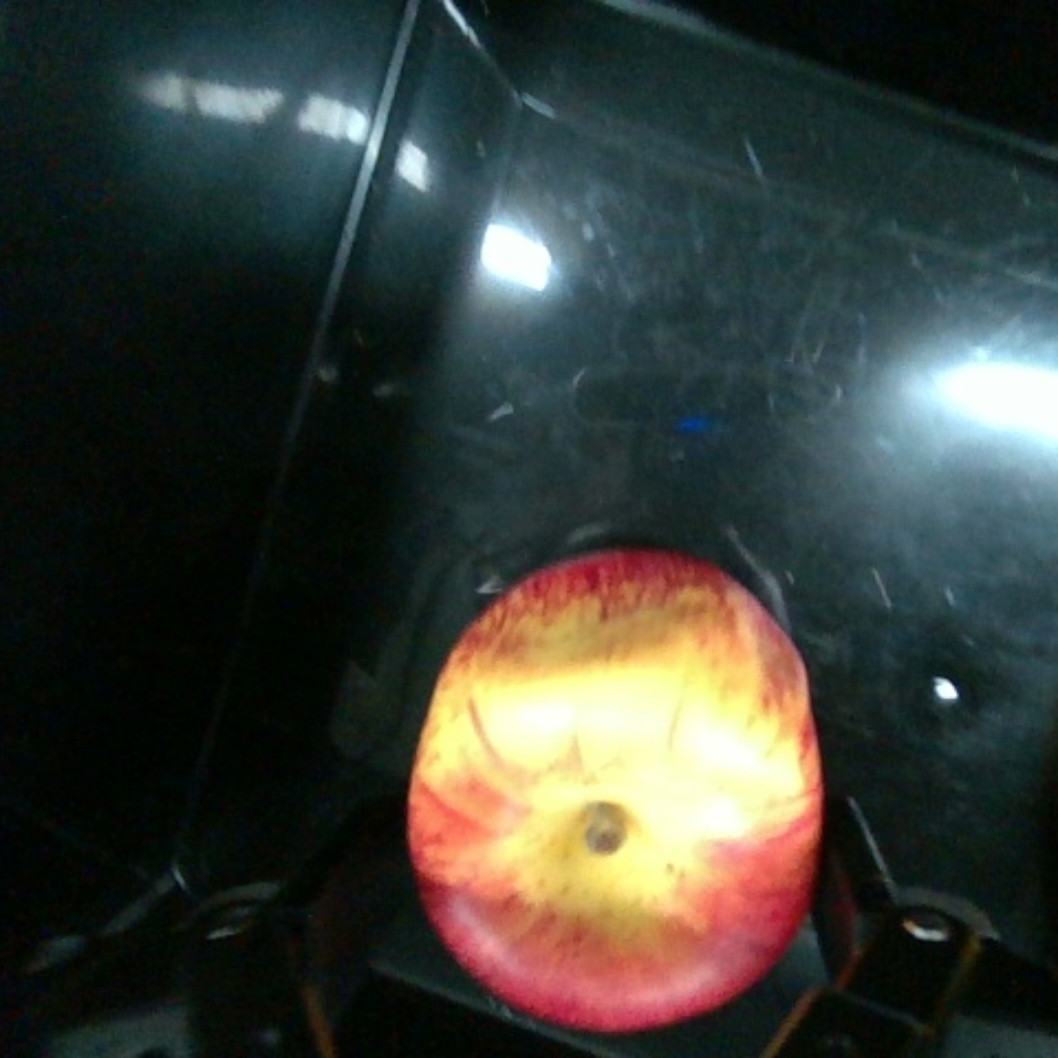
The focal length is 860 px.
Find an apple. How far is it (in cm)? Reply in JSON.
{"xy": [613, 821], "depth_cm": 12.4}
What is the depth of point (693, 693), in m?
0.122
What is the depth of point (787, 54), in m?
0.163
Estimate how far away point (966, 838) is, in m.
0.185
